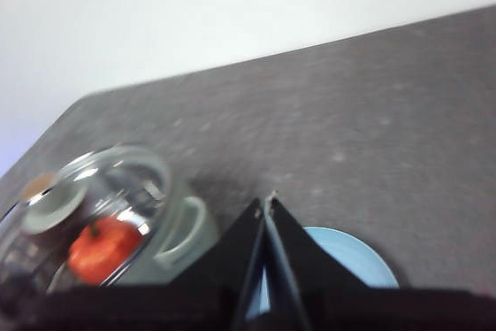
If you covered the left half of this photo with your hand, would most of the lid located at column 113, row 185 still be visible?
no

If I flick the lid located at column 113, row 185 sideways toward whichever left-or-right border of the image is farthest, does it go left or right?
right

